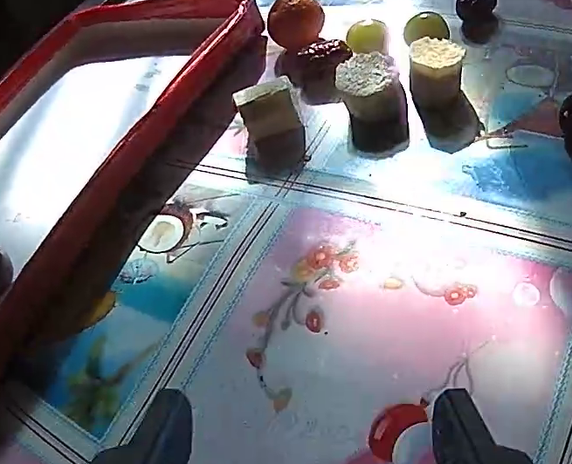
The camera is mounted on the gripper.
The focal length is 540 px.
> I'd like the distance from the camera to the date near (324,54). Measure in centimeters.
28 centimeters.
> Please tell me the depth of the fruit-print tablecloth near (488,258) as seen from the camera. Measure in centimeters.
19 centimeters.
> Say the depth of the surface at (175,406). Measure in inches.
4 inches.
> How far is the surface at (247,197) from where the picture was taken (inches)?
10 inches.
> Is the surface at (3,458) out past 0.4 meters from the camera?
Nope.
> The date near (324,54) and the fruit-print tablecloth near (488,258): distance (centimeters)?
15 centimeters.
